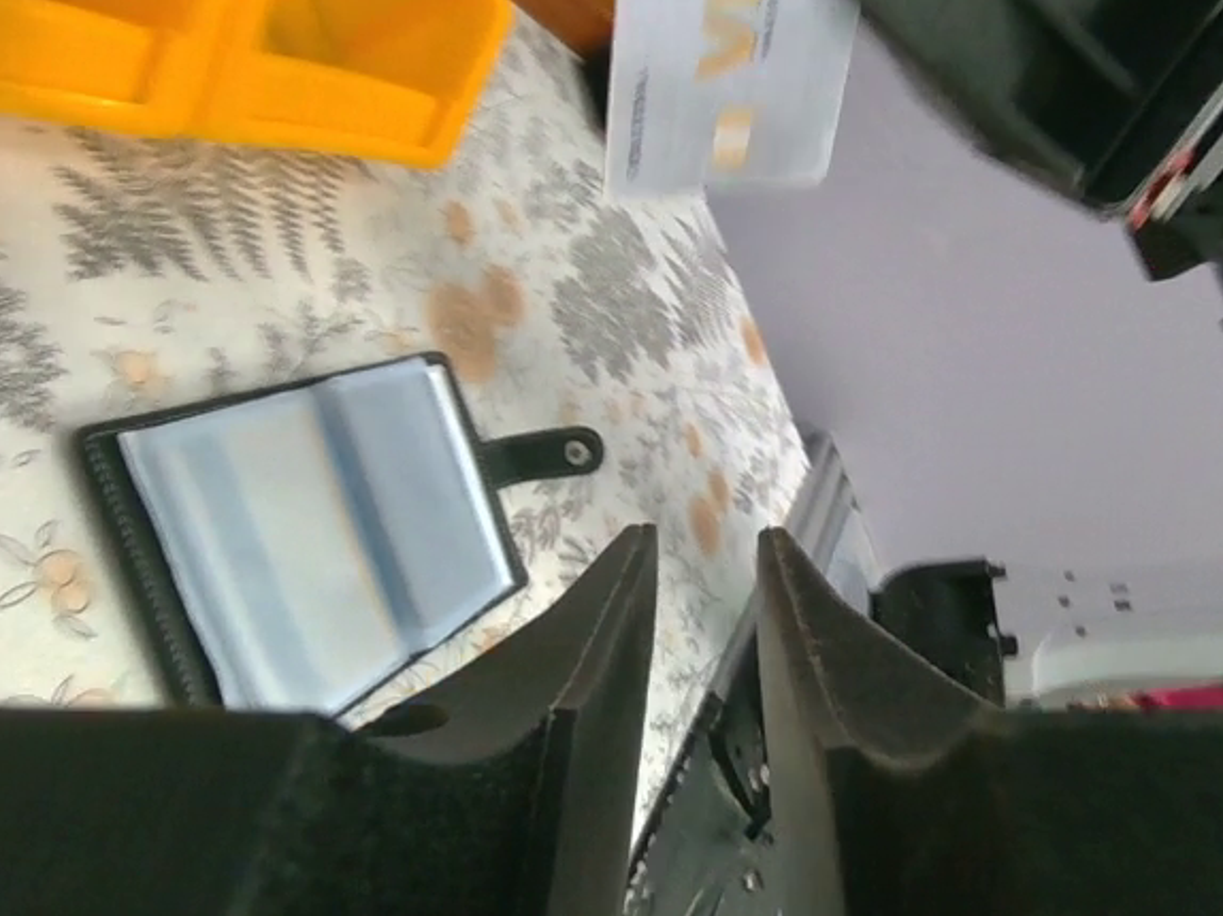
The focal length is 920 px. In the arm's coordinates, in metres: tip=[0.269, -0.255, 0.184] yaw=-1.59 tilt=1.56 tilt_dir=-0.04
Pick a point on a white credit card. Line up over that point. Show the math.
White credit card: pixel (738, 11)
Where the gripper would land: (67, 730)
Gap right in the image ≈ -0.037 m, ignoring height (the point only appears right of the landing spot because of the viewpoint)
Gap up in the image ≈ 0.086 m
Image right, in the arm's axes = (cos(yaw), sin(yaw)) = (cos(-1.59), sin(-1.59)) = (-0.019, -1.000)
Image up, in the arm's axes = (-sin(yaw), cos(yaw)) = (1.000, -0.019)
Move = gap right × image right + gap up × image up = -0.037 × (-0.019, -1.000) + 0.086 × (1.000, -0.019) = (0.087, 0.035) m
Goal = tip + move = (0.269, -0.255) + (0.087, 0.035) = (0.356, -0.220) m
Length of the move = √(0.087² + 0.035²) = 0.094 m
Already lined up (within 0.02 m)? 0.094 ≥ 0.02, so no
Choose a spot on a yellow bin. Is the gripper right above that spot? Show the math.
Yellow bin: pixel (241, 22)
Where the gripper would land: (67, 730)
Gap right in the image ≈ -0.066 m, ignoring height (the point only appears right of the landing spot because of the viewpoint)
Gap up in the image ≈ 0.165 m
Image right, in the arm's axes = (cos(yaw), sin(yaw)) = (cos(-1.59), sin(-1.59)) = (-0.019, -1.000)
Image up, in the arm's axes = (-sin(yaw), cos(yaw)) = (1.000, -0.019)
Move = gap right × image right + gap up × image up = -0.066 × (-0.019, -1.000) + 0.165 × (1.000, -0.019) = (0.166, 0.063) m
Goal = tip + move = (0.269, -0.255) + (0.166, 0.063) = (0.435, -0.192) m
Length of the move = √(0.166² + 0.063²) = 0.178 m
Lined up (within 0.02 m)? 0.178 ≥ 0.02, so no
